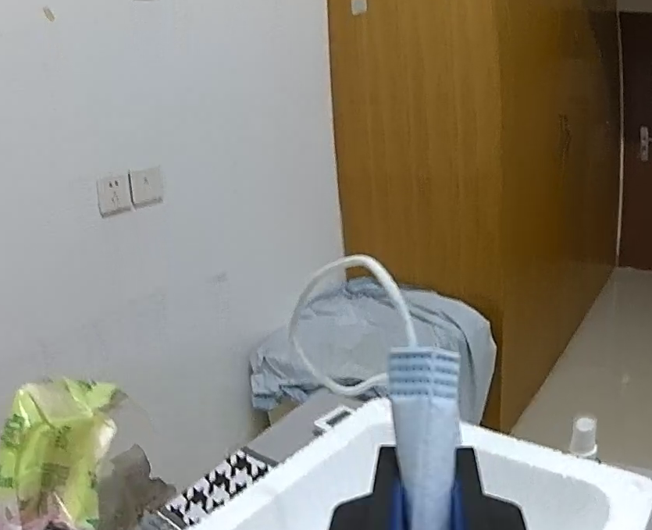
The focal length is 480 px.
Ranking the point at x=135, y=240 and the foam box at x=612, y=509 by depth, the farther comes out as the point at x=135, y=240.
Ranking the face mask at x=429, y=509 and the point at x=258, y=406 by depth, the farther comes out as the point at x=258, y=406.
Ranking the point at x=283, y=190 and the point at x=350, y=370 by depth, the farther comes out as the point at x=283, y=190.
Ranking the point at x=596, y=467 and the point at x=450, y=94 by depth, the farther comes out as the point at x=450, y=94.
